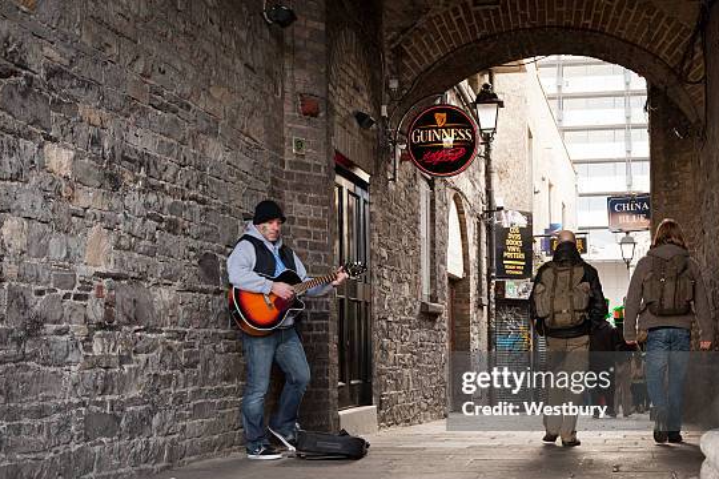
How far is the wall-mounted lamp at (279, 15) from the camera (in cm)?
885.2
